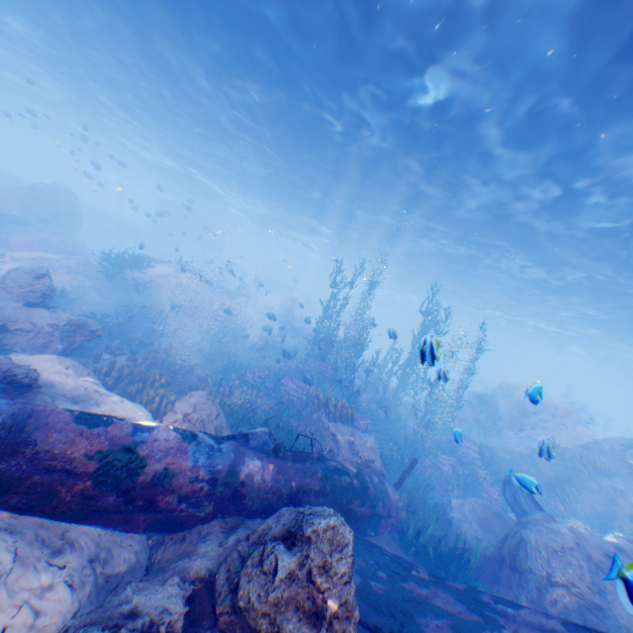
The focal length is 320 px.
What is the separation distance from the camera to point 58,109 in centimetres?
3030

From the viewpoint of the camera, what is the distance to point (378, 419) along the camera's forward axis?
1579cm

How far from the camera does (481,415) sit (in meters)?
26.5

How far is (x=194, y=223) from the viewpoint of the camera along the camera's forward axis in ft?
147

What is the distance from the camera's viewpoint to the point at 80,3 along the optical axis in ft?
45.2

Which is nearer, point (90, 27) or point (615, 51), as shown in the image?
point (615, 51)

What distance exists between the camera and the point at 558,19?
733 cm

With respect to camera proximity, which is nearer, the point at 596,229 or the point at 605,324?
the point at 596,229

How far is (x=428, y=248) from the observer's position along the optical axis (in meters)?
25.9

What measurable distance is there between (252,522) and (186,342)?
12808 millimetres

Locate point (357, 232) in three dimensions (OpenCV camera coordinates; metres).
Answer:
(3.85, -7.83, 29.66)

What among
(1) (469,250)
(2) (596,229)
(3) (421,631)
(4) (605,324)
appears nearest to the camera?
(3) (421,631)

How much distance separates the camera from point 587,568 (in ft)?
22.4

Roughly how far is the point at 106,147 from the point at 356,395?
42.4 metres

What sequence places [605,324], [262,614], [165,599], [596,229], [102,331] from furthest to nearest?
[605,324], [596,229], [102,331], [165,599], [262,614]

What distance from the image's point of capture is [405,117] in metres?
12.4

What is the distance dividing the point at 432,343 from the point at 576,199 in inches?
533

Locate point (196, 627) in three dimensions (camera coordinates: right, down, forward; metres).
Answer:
(-1.29, 3.33, 3.39)

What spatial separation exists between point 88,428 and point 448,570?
7639 mm

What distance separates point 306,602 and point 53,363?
24.4 feet

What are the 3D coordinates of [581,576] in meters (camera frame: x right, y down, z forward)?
(5.46, 5.35, 6.53)

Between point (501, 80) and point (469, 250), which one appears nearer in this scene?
point (501, 80)

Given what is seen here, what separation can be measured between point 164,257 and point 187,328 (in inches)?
1120
